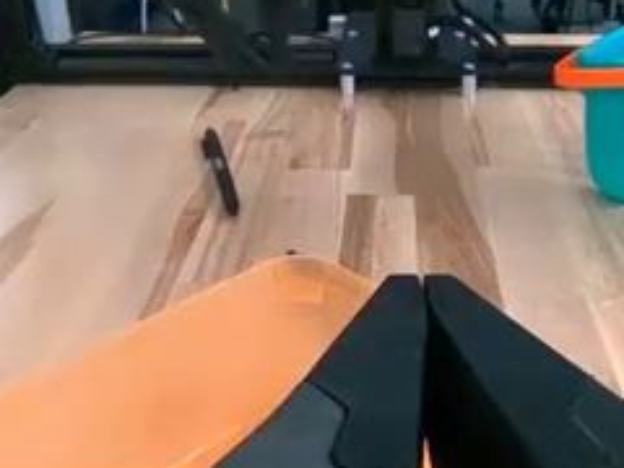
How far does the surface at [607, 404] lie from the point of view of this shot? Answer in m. 0.071 metres.
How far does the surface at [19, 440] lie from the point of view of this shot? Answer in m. 0.308 metres.
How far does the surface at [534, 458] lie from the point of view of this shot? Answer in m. 0.063 metres.
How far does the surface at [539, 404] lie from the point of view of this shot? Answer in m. 0.071 metres.
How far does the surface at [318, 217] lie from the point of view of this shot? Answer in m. 0.525 metres.
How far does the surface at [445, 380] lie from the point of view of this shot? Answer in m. 0.087 metres.
